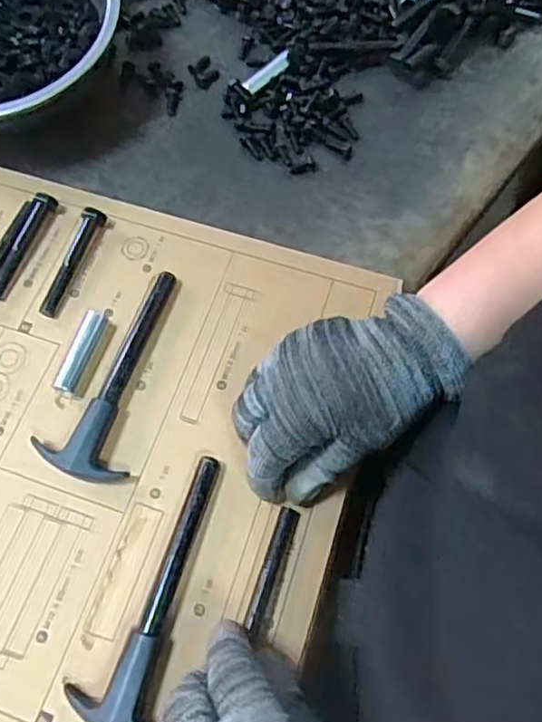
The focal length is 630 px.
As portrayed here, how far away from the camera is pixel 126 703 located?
1.015ft

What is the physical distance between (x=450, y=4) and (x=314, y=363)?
0.332 m

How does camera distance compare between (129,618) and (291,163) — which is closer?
(129,618)

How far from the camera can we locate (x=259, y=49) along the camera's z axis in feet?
1.582

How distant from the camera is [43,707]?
32.3 cm

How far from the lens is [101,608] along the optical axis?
337 mm

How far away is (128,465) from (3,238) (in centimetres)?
17.1

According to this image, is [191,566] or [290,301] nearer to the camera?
[191,566]

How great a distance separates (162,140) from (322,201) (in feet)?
0.427

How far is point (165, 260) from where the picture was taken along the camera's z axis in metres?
0.407

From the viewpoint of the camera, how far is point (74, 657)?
0.331 m

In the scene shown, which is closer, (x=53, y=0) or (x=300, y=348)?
(x=300, y=348)

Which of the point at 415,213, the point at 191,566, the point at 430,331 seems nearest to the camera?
the point at 430,331

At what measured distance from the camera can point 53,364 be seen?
38.5 centimetres

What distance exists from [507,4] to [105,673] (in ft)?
1.762

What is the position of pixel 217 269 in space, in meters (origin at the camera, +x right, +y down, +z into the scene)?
(-0.035, -0.060, 0.403)

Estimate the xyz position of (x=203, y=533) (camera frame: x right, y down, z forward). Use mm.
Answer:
(-36, 90, 353)

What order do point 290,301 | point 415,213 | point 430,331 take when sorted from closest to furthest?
1. point 430,331
2. point 290,301
3. point 415,213

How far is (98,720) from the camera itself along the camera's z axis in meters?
0.309

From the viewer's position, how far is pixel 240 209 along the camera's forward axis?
1.442 feet

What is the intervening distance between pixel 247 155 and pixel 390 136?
0.353ft

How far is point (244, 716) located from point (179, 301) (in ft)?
0.744

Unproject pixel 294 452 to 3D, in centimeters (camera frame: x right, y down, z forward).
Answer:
(1.1, 4.2, 31.3)
